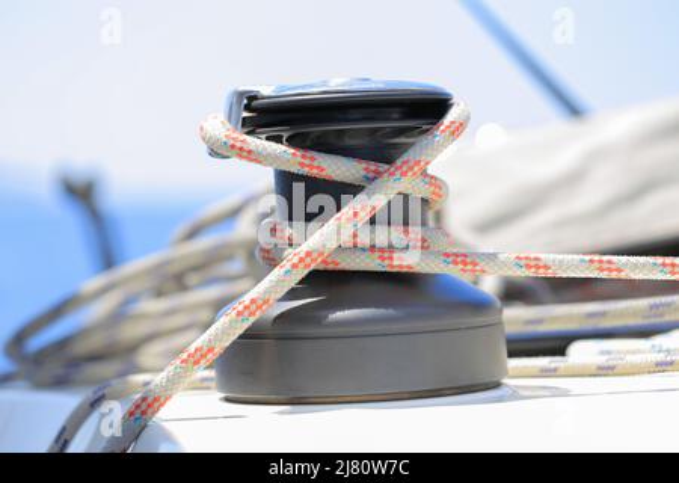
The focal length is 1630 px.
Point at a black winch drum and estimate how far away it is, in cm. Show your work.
Pixel: (358, 305)
Edge pixels: (331, 82), (379, 399)
Size in pixels = sqrt((379 - 331)^2 + (399 - 82)^2) = 321 px
Actual size ≈ 16.6 cm
Depth = focal length * actual size / size in pixels = 1630 * 16.6 / 321 = 84.3 cm
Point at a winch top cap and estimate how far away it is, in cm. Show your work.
Pixel: (341, 92)
Edge pixels: (246, 97), (451, 94)
Size in pixels = sqrt((451 - 246)^2 + (97 - 94)^2) = 205 px
Actual size ≈ 10.6 cm
Depth = focal length * actual size / size in pixels = 1630 * 10.6 / 205 = 84.3 cm
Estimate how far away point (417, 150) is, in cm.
83.9
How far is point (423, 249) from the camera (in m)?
0.863
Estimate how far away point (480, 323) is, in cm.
86.2
